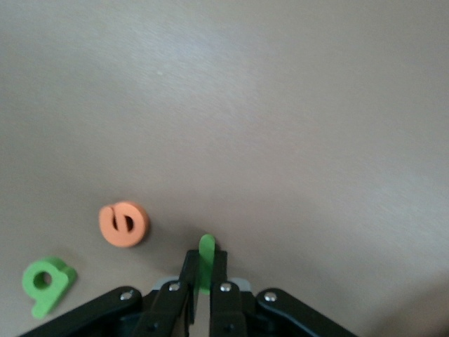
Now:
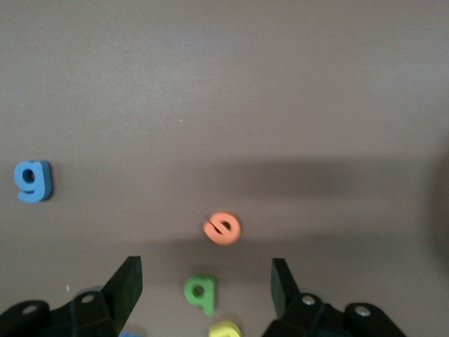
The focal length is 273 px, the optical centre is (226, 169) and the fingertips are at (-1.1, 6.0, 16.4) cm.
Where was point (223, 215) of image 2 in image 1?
[132, 209]
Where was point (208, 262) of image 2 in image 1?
[79, 252]
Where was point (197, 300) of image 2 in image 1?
[34, 290]
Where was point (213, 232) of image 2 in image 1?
[108, 222]
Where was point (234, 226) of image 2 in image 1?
[138, 229]
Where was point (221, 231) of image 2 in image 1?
[118, 226]
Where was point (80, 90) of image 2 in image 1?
out of view
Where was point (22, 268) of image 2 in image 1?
out of view
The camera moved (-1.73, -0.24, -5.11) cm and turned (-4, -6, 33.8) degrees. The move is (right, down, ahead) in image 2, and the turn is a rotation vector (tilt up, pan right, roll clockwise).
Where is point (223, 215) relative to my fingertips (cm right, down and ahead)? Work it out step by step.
In image 1: (132, 209)
Lens distortion: small
Corrected for the turn = (132, 209) rotated by (4, 6, -33.8) degrees = (193, 226)
Shift in x = 193 - 223 = -30 px
Pixels from centre = 193 - 226 = -33 px
Depth = (focal length * move right - pixels from centre * move ahead) / shift = (273 * (-1.73) - (-33) * (-5.11)) / (-30) = (-472.29 - 168.63) / (-30) = -640.92 / (-30) = 21.4 cm
Right of the camera = (x - centre x) * depth / focal length = (223 - 226) * 21.4 / 273 = -0.2 cm
Down from the camera = (y - centre y) * depth / focal length = (215 - 169) * 21.4 / 273 = 3.6 cm
Offset = (right, down, depth) - fingertips = (-0.2, 3.6, 21.4) - (-1.1, 6.0, 16.4) = (0.9, -2.4, 5.0) cm
Between the fingers? no
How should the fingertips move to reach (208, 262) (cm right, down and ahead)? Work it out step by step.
In image 1: (79, 252)
Lens distortion: small
Corrected for the turn = (79, 252) rotated by (4, 6, -33.8) degrees = (176, 285)
Shift in x = 176 - 208 = -32 px
Pixels from centre = 176 - 226 = -50 px
Depth = (focal length * move right - pixels from centre * move ahead) / shift = (273 * (-1.73) - (-50) * (-5.11)) / (-32) = (-472.29 - 255.5) / (-32) = -727.79 / (-32) = 22.7 cm
Right of the camera = (x - centre x) * depth / focal length = (208 - 226) * 22.7 / 273 = -1.5 cm
Down from the camera = (y - centre y) * depth / focal length = (262 - 169) * 22.7 / 273 = 7.7 cm
Offset = (right, down, depth) - fingertips = (-1.5, 7.7, 22.7) - (-1.1, 6.0, 16.4) = (-0.4, 1.7, 6.3) cm
Between the fingers? no
